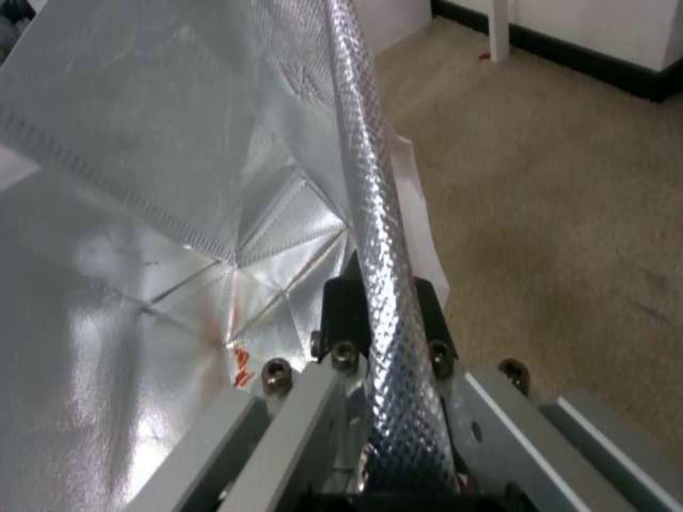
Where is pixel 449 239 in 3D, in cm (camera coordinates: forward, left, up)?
(73.5, -23.0, 3.5)

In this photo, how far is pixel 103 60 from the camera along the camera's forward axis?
20.2 centimetres

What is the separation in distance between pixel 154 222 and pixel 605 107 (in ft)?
3.135

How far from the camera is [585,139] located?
761 millimetres

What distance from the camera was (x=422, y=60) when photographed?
1.214m

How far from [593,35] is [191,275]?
3.305 feet

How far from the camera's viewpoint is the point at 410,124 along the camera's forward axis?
1029 millimetres

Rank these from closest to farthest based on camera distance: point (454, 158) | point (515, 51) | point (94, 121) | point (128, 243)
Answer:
point (94, 121)
point (128, 243)
point (454, 158)
point (515, 51)

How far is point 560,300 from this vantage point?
582mm

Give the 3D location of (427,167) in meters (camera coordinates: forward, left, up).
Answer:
(0.890, -0.222, 0.183)

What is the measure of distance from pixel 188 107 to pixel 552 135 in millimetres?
839

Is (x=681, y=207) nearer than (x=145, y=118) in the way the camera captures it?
No

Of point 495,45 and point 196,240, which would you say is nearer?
point 196,240

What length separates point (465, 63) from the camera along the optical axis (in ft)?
3.633

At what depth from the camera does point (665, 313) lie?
0.517 m

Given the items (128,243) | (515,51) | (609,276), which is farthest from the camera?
(515,51)

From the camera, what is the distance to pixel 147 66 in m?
0.213

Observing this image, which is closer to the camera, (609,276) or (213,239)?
(213,239)

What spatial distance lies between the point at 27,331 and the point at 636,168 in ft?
3.026

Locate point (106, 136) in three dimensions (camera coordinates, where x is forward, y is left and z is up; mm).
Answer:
(224, 155, 62)

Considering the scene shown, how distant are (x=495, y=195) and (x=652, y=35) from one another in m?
0.400

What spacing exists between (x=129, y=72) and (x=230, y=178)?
0.081 m

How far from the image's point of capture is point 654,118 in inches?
28.57
